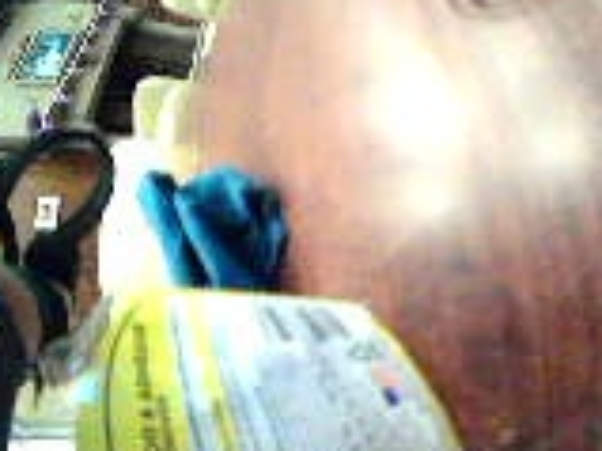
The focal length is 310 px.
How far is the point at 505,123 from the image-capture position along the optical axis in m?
0.081

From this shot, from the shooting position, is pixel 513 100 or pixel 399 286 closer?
pixel 513 100

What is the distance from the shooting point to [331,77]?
0.542 feet

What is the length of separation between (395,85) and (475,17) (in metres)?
0.047

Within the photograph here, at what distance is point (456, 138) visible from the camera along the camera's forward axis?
98 millimetres

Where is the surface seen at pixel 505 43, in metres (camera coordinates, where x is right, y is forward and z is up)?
(0.068, 0.077, 0.063)

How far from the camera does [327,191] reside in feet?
0.532

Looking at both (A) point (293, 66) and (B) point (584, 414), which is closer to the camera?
(B) point (584, 414)

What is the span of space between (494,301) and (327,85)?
0.473 feet

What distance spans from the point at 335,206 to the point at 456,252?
7.2 centimetres

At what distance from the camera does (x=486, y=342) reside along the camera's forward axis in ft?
0.272

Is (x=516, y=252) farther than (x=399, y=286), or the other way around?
(x=399, y=286)

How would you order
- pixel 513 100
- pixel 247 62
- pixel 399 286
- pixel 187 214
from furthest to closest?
pixel 247 62 → pixel 187 214 → pixel 399 286 → pixel 513 100

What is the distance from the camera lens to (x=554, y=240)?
6.7 cm

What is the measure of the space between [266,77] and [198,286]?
17.7 cm

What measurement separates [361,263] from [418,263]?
0.104 feet

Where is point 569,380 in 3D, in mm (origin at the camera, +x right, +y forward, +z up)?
(74, 58, -48)

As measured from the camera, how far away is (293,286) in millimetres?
187

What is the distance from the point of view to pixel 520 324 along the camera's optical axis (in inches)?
2.92

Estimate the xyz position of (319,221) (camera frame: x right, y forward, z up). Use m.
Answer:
(0.010, 0.167, 0.002)

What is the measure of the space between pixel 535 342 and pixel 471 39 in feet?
0.356

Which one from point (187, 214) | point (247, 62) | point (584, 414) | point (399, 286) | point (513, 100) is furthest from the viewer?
point (247, 62)

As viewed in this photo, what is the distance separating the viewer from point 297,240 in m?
0.185
